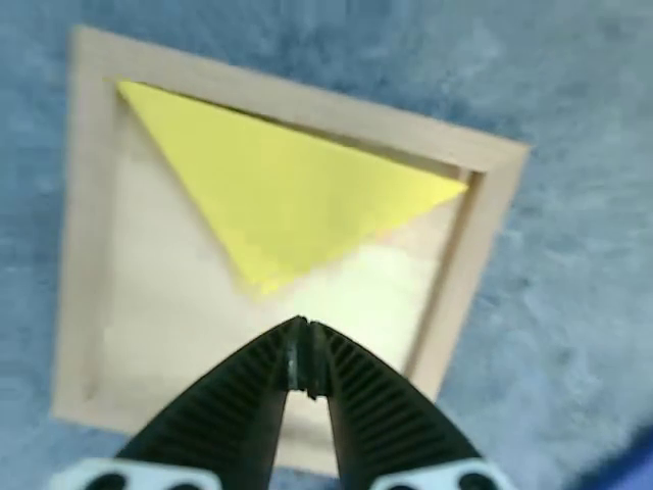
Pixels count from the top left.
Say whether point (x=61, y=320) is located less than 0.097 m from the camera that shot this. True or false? false
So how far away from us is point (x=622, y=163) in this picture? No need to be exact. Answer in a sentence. As far as I can tell, point (x=622, y=163) is 0.13 m from the camera.
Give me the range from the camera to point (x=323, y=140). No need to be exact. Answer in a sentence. Point (x=323, y=140) has a depth from the camera of 0.13 m.
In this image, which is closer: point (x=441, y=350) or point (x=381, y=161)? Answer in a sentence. Checking point (x=441, y=350) against point (x=381, y=161), the one with less depth is point (x=381, y=161).
